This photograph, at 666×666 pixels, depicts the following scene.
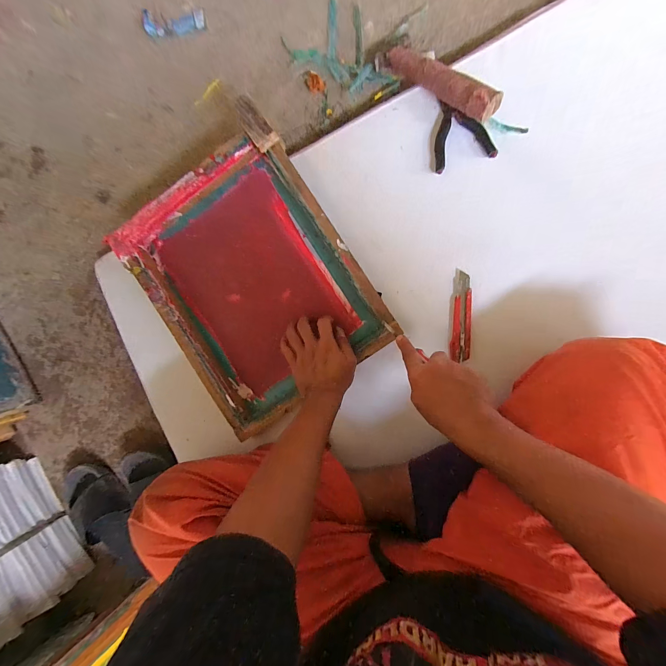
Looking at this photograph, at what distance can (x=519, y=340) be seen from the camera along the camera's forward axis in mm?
548

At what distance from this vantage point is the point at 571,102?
48.6 centimetres

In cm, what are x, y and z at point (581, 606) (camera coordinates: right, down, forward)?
(26.6, 29.3, 31.5)

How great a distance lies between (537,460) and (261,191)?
1.951 feet

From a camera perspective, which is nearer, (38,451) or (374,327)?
(374,327)

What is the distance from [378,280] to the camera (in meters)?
0.548

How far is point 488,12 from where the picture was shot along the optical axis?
527 millimetres

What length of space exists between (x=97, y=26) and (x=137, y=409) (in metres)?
0.789

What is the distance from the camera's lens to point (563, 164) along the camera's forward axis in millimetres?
484

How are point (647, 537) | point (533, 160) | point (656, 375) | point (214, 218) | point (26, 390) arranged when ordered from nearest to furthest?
point (647, 537) < point (656, 375) < point (533, 160) < point (214, 218) < point (26, 390)

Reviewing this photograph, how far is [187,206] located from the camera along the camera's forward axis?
56.6cm

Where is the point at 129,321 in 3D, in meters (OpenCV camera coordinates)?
(-0.411, -0.023, 0.594)

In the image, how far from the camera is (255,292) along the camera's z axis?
1.934 ft

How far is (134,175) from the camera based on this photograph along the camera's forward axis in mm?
617

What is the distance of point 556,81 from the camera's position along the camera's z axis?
488 mm

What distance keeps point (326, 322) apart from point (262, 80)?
0.519 meters

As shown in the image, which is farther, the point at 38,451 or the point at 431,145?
the point at 38,451

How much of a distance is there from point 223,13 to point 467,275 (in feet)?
2.295

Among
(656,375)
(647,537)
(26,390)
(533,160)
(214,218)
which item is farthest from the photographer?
(26,390)

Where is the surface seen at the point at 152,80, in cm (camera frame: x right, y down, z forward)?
(-36.8, -51.5, 60.1)

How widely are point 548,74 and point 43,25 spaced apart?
99.7cm

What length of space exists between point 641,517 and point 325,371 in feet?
1.217
